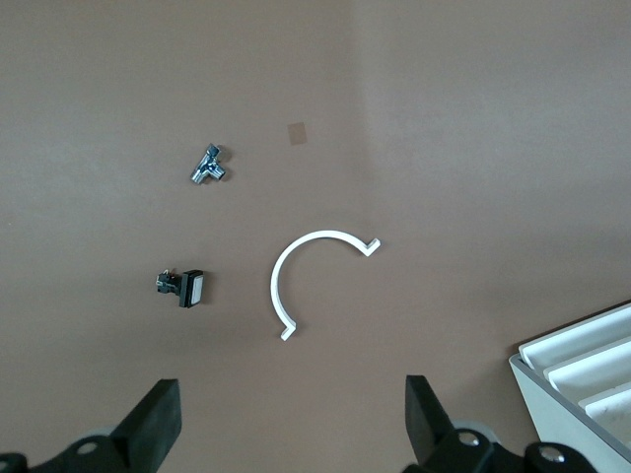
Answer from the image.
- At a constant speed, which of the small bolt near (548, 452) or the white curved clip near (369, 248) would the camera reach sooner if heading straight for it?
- the small bolt
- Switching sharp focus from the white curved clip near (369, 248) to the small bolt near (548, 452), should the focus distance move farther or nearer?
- nearer
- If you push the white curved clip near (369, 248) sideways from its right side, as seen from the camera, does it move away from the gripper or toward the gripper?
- toward the gripper
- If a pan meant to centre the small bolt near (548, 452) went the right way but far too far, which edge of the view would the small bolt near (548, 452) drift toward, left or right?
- left
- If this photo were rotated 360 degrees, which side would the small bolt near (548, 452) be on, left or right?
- right
